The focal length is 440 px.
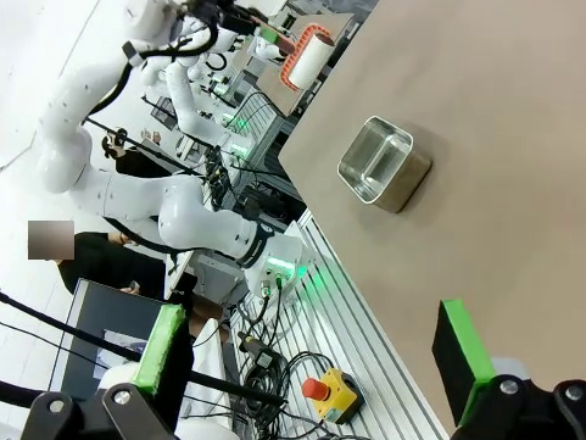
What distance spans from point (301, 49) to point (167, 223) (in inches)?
20.44

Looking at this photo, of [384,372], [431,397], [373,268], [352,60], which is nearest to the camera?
[431,397]

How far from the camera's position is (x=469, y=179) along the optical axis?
574 mm

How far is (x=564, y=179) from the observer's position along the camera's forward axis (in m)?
0.432

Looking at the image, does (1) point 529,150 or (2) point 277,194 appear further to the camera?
(2) point 277,194

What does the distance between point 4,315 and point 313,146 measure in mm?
2705

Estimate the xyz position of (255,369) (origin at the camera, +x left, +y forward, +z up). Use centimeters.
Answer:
(10.2, 111.6, -39.3)

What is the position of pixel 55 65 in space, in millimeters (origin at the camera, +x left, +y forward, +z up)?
(2517, 3985, 1582)

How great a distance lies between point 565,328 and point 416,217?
308 millimetres

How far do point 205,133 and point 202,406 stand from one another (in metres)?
1.354

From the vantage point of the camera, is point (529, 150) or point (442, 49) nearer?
point (529, 150)

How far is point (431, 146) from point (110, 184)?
0.722m

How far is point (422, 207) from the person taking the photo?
2.096ft

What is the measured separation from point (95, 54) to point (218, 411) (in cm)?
405.7

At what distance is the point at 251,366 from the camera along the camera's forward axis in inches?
44.42

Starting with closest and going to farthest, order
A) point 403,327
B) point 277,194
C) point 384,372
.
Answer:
point 403,327 < point 384,372 < point 277,194

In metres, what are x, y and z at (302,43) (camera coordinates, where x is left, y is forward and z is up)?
(-0.015, 0.774, 0.326)

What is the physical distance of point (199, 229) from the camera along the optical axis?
1.066 m

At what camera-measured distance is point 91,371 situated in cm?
109.8

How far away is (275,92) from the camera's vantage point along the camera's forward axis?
97.15 inches

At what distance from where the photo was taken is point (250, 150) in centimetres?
224.5

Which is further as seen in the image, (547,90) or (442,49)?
(442,49)

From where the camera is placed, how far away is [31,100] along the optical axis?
4107 mm
